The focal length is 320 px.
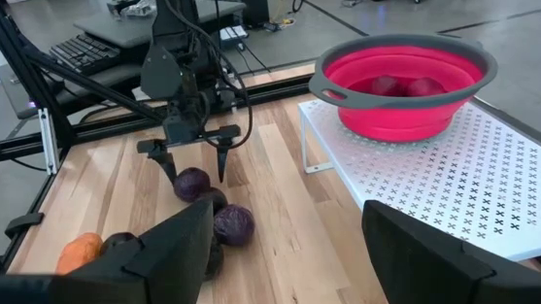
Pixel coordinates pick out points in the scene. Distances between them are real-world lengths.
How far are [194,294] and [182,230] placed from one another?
22 millimetres

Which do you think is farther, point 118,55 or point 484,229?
point 118,55

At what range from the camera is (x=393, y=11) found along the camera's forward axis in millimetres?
4104

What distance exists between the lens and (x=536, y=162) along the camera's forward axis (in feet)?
1.136

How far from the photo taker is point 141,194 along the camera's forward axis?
588 mm

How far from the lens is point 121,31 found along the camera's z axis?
1.033 metres

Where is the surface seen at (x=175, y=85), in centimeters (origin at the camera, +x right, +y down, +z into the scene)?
(-14.1, -9.8, 46.1)

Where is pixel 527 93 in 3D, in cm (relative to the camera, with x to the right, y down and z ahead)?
(179.7, -40.6, 225.6)

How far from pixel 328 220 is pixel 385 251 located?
407 millimetres

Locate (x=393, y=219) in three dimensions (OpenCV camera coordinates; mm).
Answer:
(34, 19, 87)

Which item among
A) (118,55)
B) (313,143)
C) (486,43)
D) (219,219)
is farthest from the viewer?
(486,43)

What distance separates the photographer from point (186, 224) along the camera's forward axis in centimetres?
8.1

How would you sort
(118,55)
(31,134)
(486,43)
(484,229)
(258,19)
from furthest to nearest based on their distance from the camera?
1. (258,19)
2. (486,43)
3. (118,55)
4. (31,134)
5. (484,229)

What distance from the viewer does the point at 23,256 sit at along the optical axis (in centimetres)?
49.5

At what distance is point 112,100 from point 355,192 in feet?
2.049

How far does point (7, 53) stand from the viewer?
61.9cm

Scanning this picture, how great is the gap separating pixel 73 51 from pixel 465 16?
4.027 m

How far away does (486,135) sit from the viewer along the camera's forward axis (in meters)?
0.391

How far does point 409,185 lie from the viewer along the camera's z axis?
340 mm

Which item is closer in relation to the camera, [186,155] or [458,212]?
[458,212]

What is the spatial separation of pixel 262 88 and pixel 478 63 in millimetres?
543

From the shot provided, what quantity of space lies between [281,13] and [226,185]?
14.730 feet

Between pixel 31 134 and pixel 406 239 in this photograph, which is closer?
pixel 406 239
